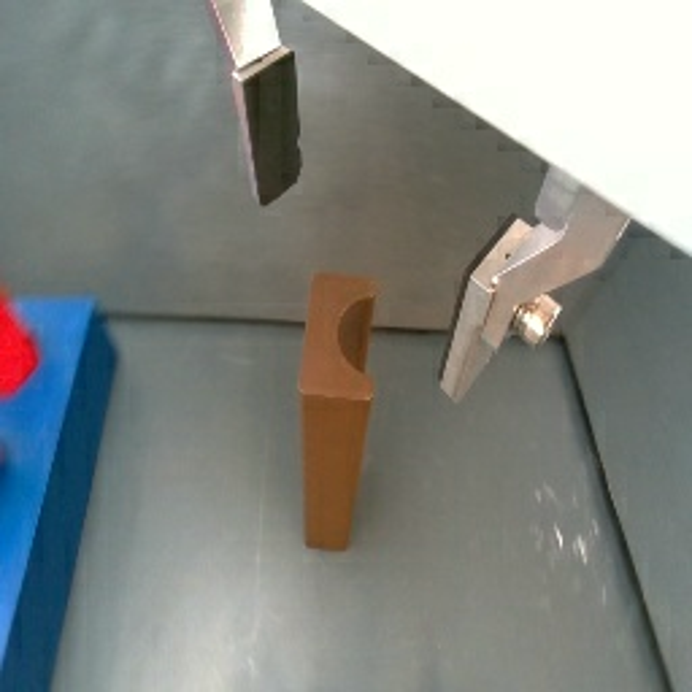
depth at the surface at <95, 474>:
29.7 centimetres
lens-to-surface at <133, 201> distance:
33.6 centimetres
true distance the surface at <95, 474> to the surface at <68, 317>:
8.5 centimetres
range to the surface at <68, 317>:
29.5 centimetres
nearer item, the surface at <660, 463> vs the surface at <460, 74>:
The surface at <460, 74>
